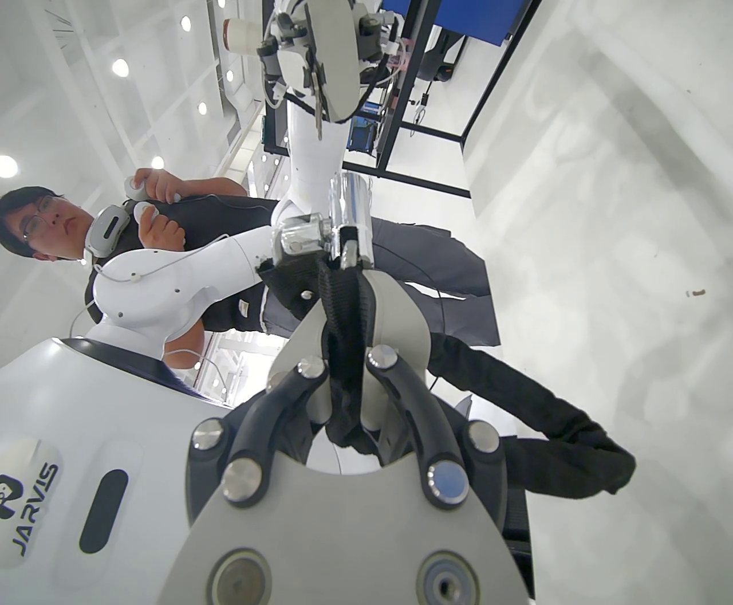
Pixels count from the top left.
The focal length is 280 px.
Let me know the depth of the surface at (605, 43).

Around 22.6cm.

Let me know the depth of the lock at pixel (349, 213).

Around 12.1cm.

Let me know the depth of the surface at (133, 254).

Around 36.7cm.

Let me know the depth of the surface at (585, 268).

Around 26.4cm.

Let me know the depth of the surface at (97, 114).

Around 301.0cm.

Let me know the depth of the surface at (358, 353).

Around 11.0cm.

